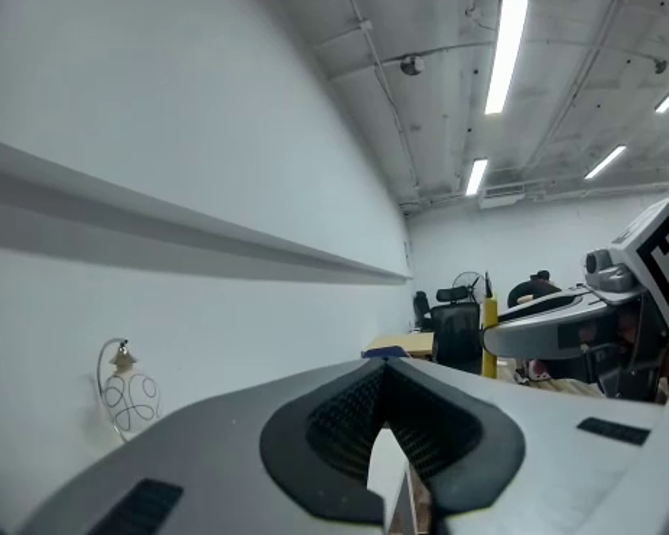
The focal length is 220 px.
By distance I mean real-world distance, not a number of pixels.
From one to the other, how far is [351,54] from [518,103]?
2246mm

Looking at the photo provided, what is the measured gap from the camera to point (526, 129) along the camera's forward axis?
209.0cm

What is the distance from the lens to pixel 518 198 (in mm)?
3190

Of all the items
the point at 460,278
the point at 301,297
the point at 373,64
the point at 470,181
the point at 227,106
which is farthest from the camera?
the point at 460,278

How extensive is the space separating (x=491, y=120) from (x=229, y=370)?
12.101ft

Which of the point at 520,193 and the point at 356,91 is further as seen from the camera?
the point at 520,193

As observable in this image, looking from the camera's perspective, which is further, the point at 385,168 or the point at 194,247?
the point at 385,168

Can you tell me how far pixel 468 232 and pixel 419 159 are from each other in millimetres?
2018

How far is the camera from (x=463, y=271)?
155.75 inches

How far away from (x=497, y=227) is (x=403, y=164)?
253.0 cm

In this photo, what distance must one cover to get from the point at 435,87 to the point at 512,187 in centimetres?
271.7

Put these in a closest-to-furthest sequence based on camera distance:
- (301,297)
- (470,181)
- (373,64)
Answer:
1. (301,297)
2. (373,64)
3. (470,181)

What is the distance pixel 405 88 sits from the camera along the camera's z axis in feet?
6.03

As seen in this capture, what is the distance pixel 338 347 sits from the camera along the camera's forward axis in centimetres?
152.6

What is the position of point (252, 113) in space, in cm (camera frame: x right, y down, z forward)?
(-36.8, -62.2, 78.7)

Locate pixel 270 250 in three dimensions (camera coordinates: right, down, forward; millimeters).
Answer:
(-316, -80, 1091)

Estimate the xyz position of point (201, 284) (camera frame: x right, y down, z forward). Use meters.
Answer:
(-0.470, 0.061, 0.745)

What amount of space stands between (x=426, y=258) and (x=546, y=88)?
144.91 inches

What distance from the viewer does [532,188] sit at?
3.01m

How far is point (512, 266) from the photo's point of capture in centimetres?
344.8

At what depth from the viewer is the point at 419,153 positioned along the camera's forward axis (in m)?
2.89

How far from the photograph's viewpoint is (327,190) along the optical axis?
1.36 m

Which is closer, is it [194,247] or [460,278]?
[194,247]
